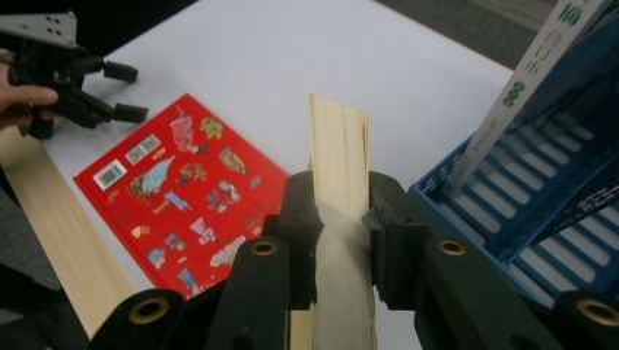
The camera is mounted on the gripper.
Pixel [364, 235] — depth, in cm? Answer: 8.9 cm
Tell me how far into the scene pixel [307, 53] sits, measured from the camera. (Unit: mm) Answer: 459 mm
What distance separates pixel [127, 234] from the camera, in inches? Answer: 13.3 in
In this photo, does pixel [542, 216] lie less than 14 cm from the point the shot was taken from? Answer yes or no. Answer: no
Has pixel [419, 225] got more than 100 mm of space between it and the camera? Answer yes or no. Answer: no
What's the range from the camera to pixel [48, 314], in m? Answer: 0.436 m
